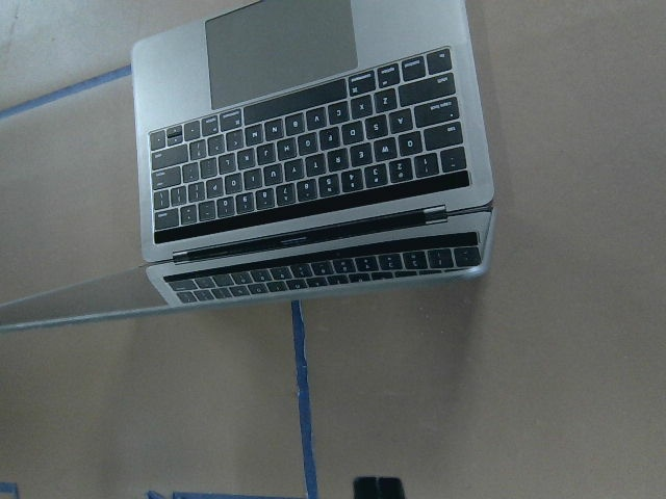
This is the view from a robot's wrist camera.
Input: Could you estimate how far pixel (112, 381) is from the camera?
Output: 44.4 cm
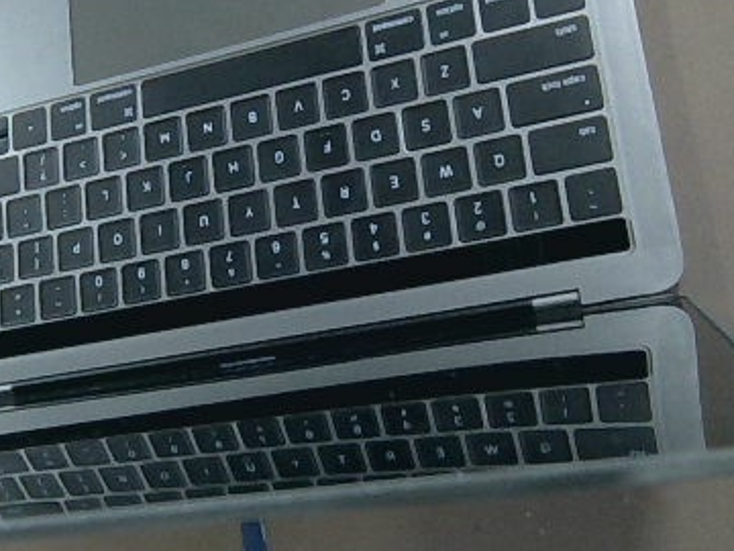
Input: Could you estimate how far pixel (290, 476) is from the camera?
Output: 18.5 cm
